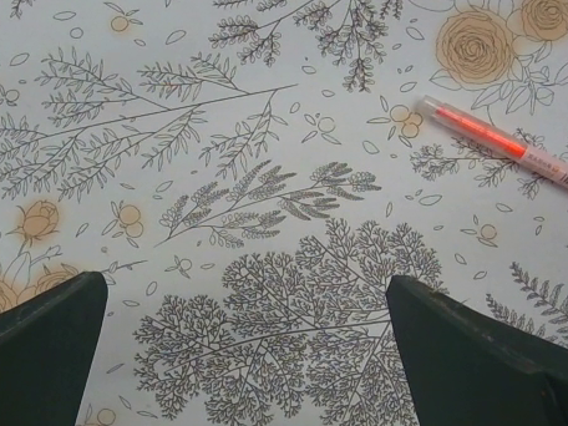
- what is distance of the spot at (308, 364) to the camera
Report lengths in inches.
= 9.2
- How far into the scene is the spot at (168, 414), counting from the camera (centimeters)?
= 22.7
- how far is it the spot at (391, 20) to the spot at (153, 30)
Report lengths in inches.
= 4.7
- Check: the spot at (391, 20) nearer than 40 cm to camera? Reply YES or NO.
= YES
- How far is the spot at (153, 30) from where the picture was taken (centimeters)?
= 24.6
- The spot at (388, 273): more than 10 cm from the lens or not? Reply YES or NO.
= YES
